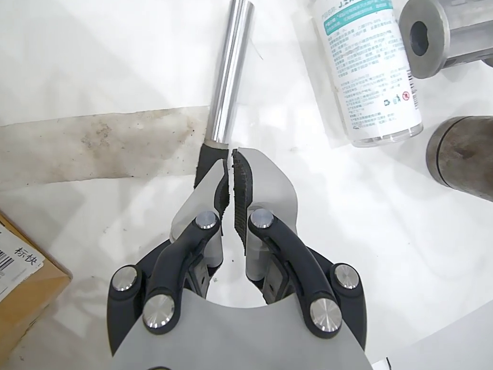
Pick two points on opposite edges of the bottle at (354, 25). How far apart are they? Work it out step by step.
Actual size ≈ 4.0 cm
Edges: (319, 36), (393, 14)
Apparent size = √((393 - 319)² + (36 - 14)²) = 77 px
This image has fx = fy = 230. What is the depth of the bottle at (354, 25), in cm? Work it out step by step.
Distance from the camera = focal length · actual size / apparent size = 230 · 4.0 / 77 = 11.9 cm
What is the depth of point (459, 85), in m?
0.154
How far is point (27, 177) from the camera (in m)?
0.170
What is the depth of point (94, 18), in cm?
15.4
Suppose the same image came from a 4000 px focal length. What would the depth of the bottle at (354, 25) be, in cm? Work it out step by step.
Distance from the camera = focal length · actual size / apparent size = 4000 · 4.0 / 77 = 207.8 cm
